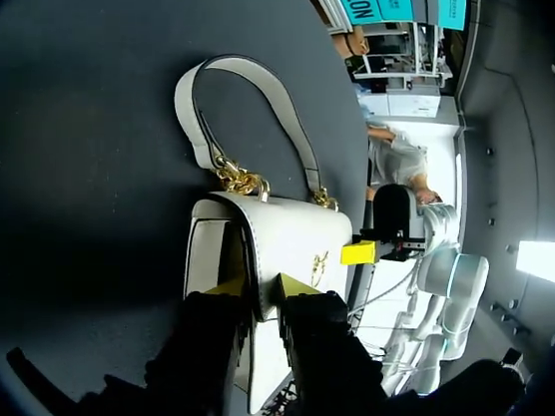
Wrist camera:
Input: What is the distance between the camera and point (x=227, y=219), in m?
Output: 0.108 meters.
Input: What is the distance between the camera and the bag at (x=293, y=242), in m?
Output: 0.133 meters.
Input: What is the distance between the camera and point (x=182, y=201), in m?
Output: 0.104 meters.
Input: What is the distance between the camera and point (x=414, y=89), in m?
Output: 2.800 meters.
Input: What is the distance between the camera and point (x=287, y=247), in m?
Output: 0.127 meters.
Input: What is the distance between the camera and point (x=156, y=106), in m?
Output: 0.081 meters.
